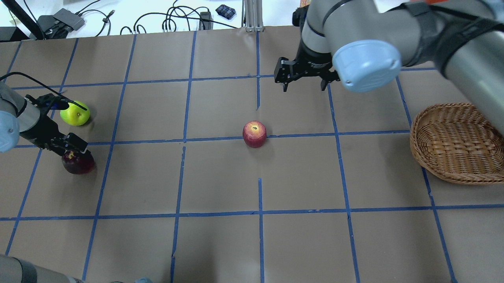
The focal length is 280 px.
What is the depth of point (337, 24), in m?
0.368
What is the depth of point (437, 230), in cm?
74.2
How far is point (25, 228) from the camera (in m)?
0.802
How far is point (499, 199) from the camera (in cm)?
76.9
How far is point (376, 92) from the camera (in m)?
0.928
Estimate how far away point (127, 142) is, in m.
0.902
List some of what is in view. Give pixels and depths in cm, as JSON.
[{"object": "black monitor stand", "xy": [7, 34], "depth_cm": 117.1}, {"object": "aluminium frame post", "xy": [252, 18], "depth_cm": 100.7}, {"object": "dark blue small pouch", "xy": [226, 12], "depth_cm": 120.3}]
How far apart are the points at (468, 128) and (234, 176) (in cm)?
72.7
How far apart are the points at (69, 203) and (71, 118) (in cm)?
27.0
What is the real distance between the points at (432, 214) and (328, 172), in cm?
29.7
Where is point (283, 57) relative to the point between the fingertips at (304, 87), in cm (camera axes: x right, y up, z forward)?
-6.1, 4.3, -9.5
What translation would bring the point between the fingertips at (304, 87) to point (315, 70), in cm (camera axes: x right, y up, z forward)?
-0.2, 0.8, -12.8
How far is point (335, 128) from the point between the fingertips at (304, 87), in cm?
27.3
